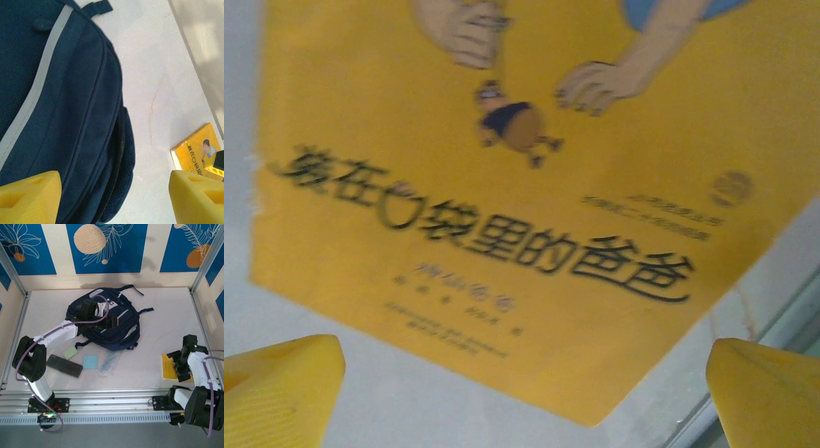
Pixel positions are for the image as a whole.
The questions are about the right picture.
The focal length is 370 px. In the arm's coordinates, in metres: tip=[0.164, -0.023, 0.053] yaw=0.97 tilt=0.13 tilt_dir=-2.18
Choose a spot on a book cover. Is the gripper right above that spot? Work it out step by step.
Book cover: at (504, 187)
Where the gripper would land: (535, 297)
Error right in the image ≈ -0.009 m
Error up in the image ≈ 0.036 m
Image right, in the arm's axes = (cos(yaw), sin(yaw)) = (cos(0.97), sin(0.97)) = (0.565, 0.825)
Image up, in the arm's axes = (-sin(yaw), cos(yaw)) = (-0.825, 0.565)
Move = error right × image right + error up × image up = -0.009 × (0.565, 0.825) + 0.036 × (-0.825, 0.565) = (-0.035, 0.013) m
Goal = tip + move = (0.164, -0.023) + (-0.035, 0.013) = (0.129, -0.010) m
Length of the move = √((-0.035)² + 0.013²) = 0.037 m
Lined up (within 0.02 m)? 0.037 ≥ 0.02, so no
